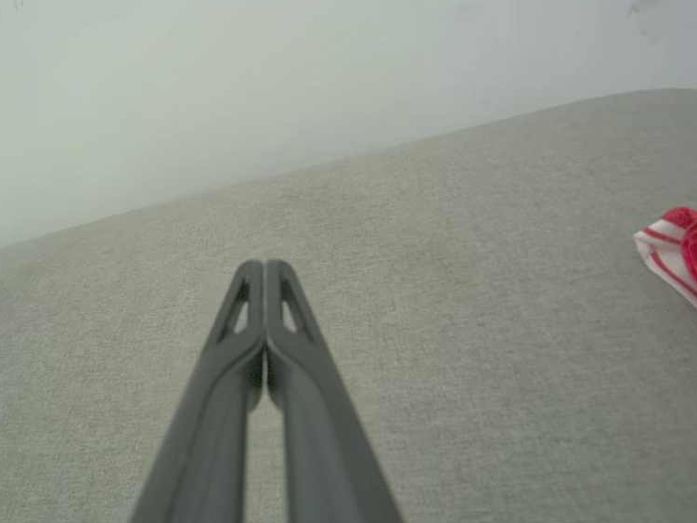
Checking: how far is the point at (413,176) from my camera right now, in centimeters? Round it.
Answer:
Depth: 42 centimeters.
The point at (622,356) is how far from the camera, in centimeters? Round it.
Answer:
Its depth is about 25 centimeters.
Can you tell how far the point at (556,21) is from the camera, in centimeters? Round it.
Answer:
About 59 centimeters.
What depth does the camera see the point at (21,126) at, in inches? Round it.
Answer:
It's 24 inches away.
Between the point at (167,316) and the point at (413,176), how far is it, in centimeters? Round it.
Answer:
They're about 24 centimeters apart.
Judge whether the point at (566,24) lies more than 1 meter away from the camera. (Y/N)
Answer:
N
